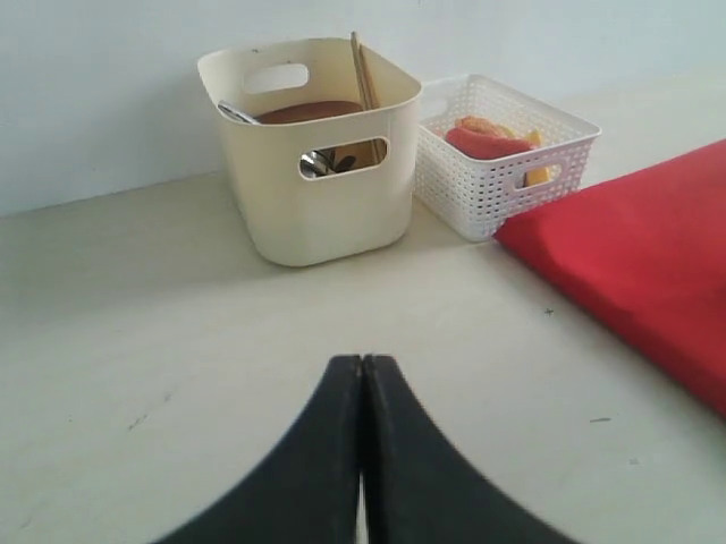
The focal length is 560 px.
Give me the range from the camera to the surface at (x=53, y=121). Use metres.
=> 0.595 m
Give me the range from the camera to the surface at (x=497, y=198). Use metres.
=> 0.511 m
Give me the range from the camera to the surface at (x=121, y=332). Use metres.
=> 0.453 m
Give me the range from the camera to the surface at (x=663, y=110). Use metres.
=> 0.787 m
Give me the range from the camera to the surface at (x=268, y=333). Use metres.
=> 0.442 m
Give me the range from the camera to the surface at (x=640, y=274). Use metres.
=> 0.458 m
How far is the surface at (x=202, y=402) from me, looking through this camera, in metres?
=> 0.388 m
